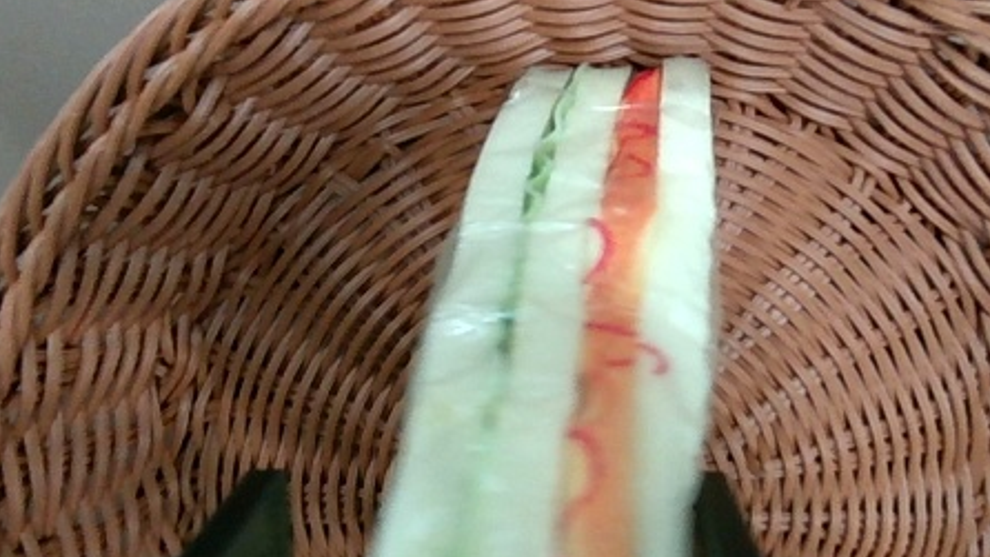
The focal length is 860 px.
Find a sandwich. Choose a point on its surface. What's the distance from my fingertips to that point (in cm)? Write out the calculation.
Where the fingertips would meet: pixel (492, 500), depth ≈ 16.3 cm
Sandwich: pixel (562, 413), depth ≈ 14.9 cm
Forward = object depth - fingertip depth = 14.9 - 16.3 = -1.4 cm
Right of the fingertips ≈ 1.3 cm
Down from the fingertips ≈ -2.0 cm
Total distance = sqrt(forward^2 + right^2 + down^2) = sqrt((-1.4)^2 + 1.3^2 + (-2.0)^2) = 2.8 cm
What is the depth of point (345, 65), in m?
0.198
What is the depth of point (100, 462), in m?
0.210
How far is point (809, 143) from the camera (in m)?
0.221
